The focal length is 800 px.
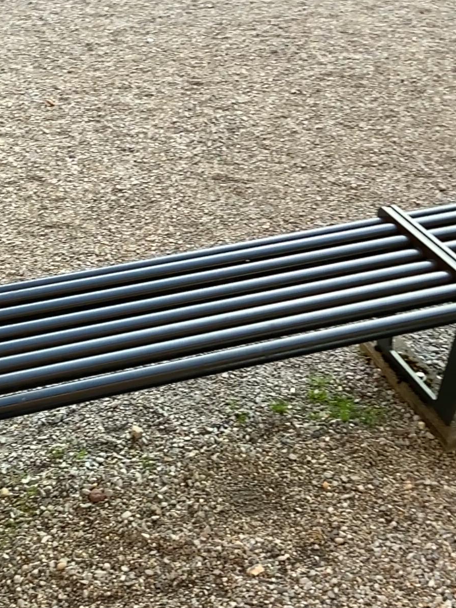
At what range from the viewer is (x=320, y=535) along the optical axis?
1.96 m

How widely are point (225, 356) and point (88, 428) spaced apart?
653 mm

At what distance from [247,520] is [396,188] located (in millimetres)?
2069

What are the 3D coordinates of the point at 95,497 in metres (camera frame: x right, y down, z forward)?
(-0.34, 0.50, 2.05)

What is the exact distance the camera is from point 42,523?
77.6 inches

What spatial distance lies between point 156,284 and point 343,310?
475mm

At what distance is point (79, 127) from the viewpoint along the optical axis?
13.9 ft

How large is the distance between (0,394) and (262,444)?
0.84 meters

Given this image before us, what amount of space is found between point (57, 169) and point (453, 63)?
270 centimetres

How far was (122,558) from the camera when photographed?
1.88 metres

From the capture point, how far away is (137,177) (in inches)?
146

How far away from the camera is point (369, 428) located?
2.31 metres

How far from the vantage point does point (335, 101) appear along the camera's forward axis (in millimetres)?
4539

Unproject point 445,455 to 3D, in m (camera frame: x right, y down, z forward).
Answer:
(0.59, 0.41, 2.21)

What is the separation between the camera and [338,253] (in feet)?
7.23

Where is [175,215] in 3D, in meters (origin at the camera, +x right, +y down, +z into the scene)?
(-0.22, -0.38, 3.40)

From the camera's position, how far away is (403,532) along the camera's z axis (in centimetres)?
198
